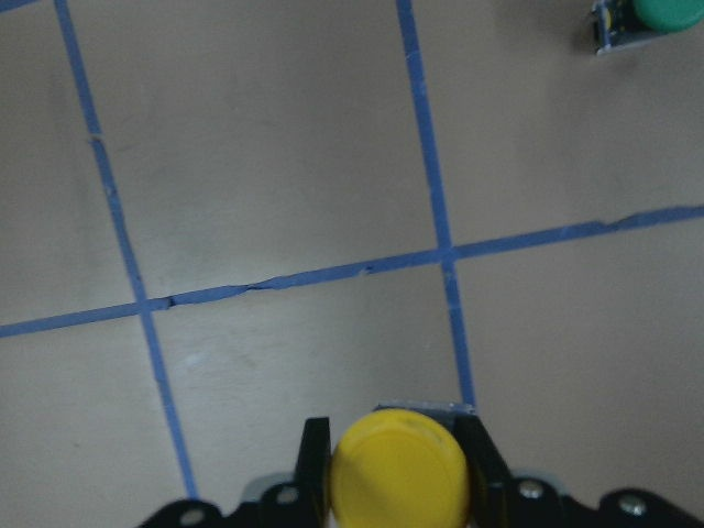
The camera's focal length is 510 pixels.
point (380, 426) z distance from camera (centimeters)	14.0
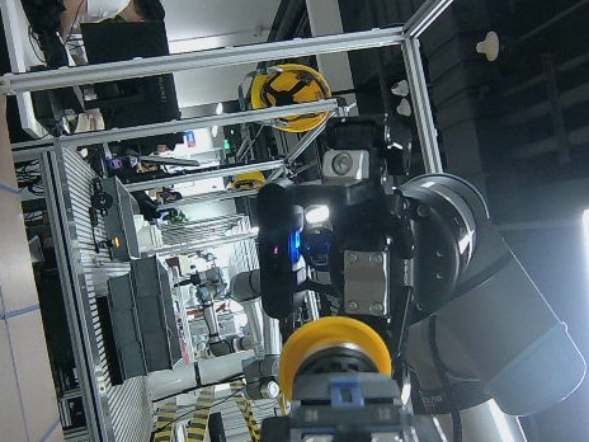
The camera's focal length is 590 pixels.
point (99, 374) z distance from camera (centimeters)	178.5
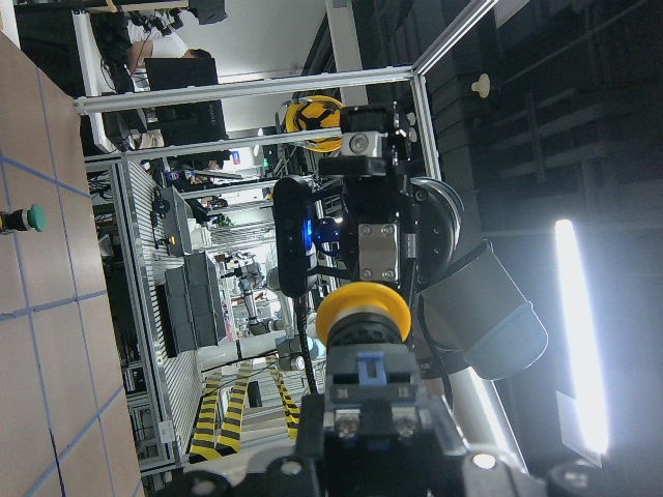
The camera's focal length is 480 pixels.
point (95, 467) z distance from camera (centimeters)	90.4
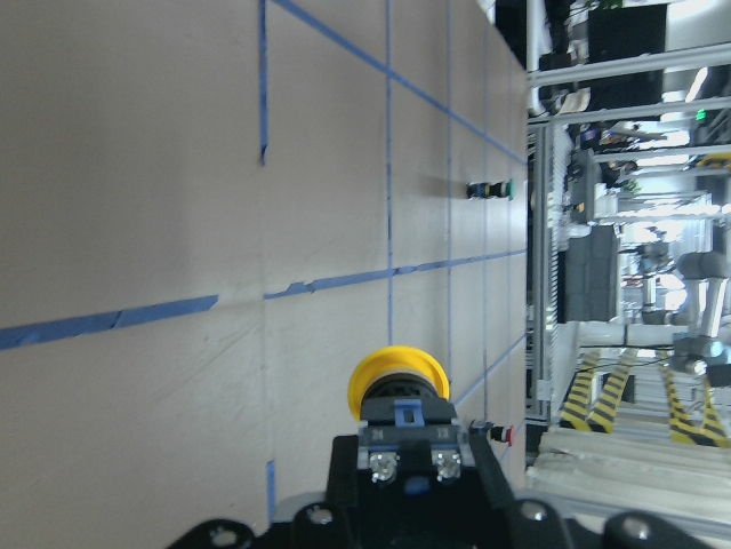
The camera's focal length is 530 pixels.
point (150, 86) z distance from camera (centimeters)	32.4
